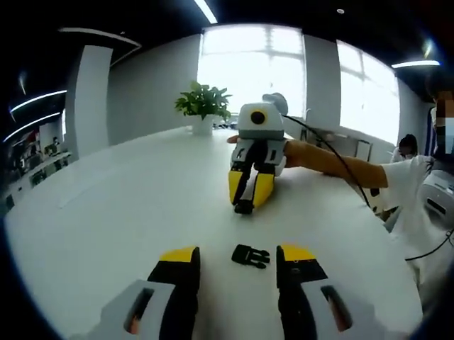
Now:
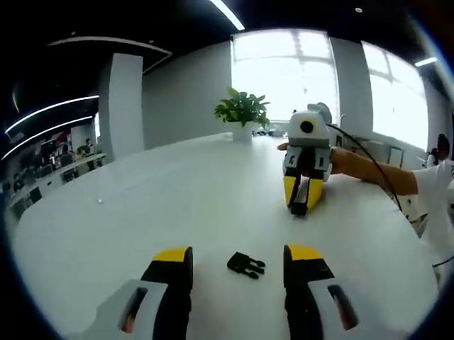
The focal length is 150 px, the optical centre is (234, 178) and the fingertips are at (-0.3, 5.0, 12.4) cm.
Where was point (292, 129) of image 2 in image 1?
[242, 120]
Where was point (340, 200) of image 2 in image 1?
[298, 194]
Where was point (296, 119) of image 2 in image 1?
[246, 109]
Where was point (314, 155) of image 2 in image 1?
[266, 148]
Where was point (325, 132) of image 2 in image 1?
[279, 123]
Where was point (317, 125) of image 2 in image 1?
[270, 116]
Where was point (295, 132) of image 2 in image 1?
[245, 124]
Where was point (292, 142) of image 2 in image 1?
[242, 134]
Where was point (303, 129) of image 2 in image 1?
[254, 121]
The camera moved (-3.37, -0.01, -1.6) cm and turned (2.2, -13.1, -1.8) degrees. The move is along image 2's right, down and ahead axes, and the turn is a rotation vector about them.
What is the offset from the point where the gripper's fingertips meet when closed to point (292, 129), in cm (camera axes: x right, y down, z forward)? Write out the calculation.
Match in image 1: (242, 120)
Lens distortion: too large to triangulate
Depth ≈ 23.6 cm
Right of the camera ≈ 10.2 cm
Down from the camera ≈ -8.6 cm
Offset = (right, down, depth) − fingertips = (10.2, -8.6, 23.6) − (-0.3, 5.0, 12.4) = (10.5, -13.6, 11.2) cm
Would the fingertips close on that exact spot? no
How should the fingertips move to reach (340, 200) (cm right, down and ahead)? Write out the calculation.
Match in image 1: (298, 194)
Lens distortion: too large to triangulate
Depth ≈ 21.2 cm
Right of the camera ≈ 18.7 cm
Down from the camera ≈ 3.7 cm
Offset = (right, down, depth) − fingertips = (18.7, 3.7, 21.2) − (-0.3, 5.0, 12.4) = (19.0, -1.3, 8.8) cm
Would the fingertips close on that exact spot? no
